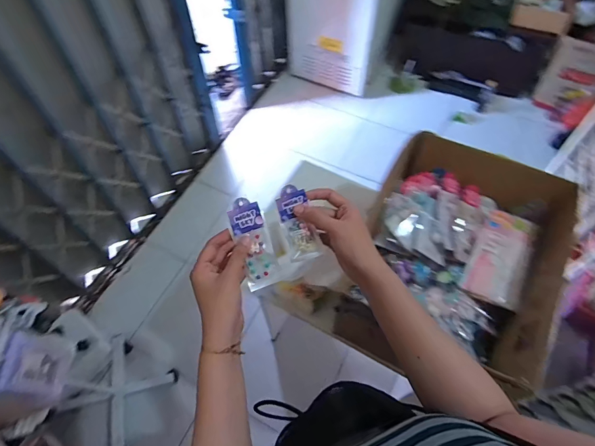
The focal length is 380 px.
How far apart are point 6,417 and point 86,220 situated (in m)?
0.649

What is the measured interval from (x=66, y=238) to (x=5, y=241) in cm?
22.5

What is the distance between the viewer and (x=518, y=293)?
0.698 meters

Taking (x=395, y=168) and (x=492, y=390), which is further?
(x=395, y=168)

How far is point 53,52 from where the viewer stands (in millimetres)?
1061

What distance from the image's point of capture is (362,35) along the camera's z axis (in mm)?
1852

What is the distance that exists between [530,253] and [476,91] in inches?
66.71

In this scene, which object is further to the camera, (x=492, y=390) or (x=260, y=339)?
(x=260, y=339)

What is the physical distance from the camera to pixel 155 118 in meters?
1.513

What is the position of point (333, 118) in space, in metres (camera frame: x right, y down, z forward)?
(0.191, -0.558, 2.030)

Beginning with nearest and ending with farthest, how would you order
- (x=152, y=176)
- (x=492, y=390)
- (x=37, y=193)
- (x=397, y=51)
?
(x=492, y=390), (x=37, y=193), (x=152, y=176), (x=397, y=51)

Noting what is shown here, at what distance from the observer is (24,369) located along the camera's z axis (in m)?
0.801

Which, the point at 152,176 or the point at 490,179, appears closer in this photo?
the point at 490,179

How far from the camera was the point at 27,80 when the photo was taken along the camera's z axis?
101.4 centimetres

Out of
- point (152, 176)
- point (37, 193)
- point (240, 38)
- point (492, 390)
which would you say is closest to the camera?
point (492, 390)

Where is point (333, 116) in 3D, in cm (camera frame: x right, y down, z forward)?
(19.2, -57.6, 204.3)

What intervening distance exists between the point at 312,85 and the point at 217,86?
0.577 m

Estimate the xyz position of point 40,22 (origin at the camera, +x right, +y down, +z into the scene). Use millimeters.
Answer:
(-679, -531, 1000)

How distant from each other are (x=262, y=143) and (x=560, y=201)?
5.046 feet

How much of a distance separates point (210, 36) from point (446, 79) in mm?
1380

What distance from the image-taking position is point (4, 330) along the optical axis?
75.9cm

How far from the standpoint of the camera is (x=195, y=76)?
64.23 inches

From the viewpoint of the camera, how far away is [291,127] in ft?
6.690
